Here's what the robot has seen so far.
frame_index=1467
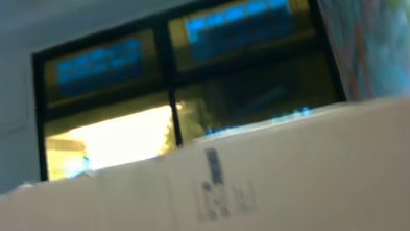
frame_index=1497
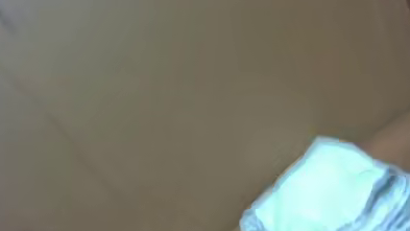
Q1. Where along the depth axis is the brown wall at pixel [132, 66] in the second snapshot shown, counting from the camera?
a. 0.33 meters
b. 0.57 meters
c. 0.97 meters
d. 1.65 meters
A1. b

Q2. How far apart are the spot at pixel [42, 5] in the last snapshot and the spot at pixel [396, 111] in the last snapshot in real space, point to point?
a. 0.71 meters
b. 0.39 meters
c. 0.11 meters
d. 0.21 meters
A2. a

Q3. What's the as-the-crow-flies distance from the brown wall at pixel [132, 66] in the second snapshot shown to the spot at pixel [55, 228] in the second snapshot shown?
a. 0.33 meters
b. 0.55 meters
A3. a

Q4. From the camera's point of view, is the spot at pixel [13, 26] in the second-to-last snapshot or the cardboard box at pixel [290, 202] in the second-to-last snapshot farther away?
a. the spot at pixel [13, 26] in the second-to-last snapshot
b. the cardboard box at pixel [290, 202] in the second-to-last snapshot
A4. a

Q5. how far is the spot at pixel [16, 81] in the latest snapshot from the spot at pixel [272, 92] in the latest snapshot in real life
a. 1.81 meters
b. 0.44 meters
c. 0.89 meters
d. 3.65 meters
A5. b

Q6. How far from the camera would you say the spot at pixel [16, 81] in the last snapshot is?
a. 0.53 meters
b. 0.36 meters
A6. a

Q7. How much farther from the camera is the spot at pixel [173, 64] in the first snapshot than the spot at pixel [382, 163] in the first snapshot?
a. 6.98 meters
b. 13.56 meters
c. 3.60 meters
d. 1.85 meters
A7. d

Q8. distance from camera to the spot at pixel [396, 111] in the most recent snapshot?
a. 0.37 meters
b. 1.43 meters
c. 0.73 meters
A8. c

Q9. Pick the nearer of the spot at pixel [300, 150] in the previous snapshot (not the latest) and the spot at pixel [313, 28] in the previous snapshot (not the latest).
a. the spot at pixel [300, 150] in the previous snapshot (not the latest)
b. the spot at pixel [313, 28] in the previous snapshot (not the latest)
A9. a

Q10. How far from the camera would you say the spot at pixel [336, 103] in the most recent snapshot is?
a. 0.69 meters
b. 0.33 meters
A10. a

